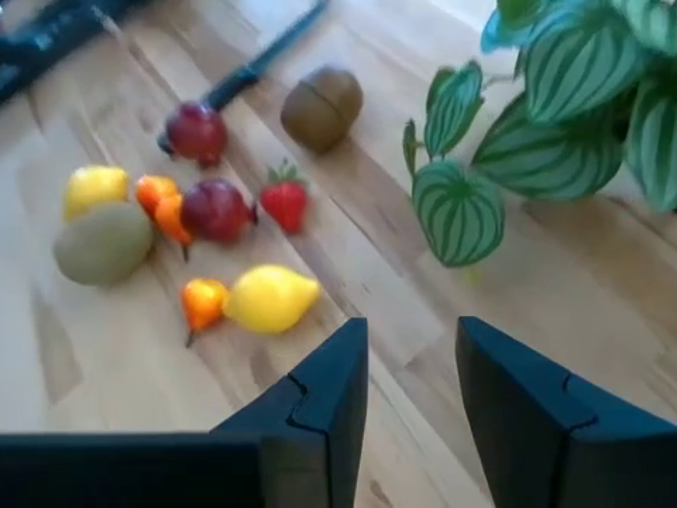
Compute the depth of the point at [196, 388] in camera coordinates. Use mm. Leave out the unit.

320

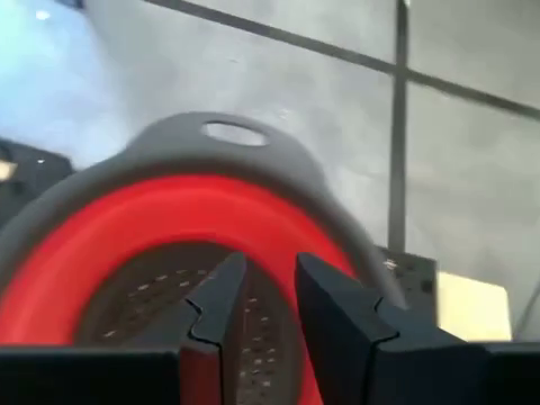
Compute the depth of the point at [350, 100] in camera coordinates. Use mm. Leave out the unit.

1729

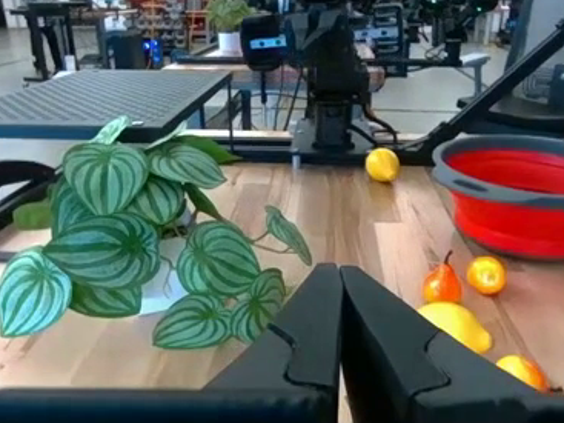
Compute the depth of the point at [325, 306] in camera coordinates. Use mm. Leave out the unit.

84

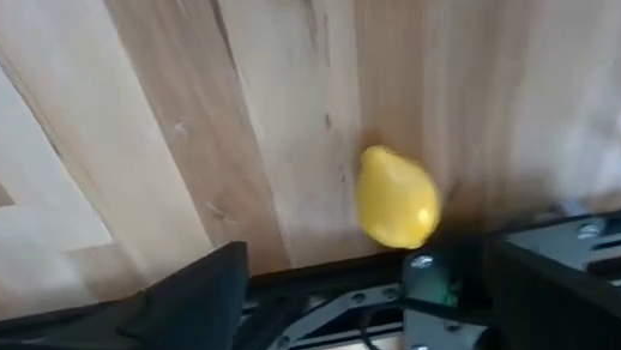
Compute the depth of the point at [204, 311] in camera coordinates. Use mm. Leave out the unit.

78

